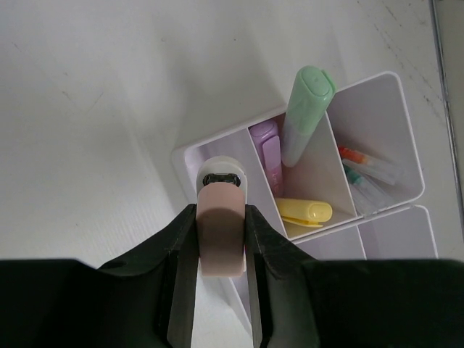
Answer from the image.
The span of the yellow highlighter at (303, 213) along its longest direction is 0.04 m.
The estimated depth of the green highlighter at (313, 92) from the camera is 0.14 m.
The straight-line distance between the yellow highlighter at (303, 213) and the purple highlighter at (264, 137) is 0.06 m.
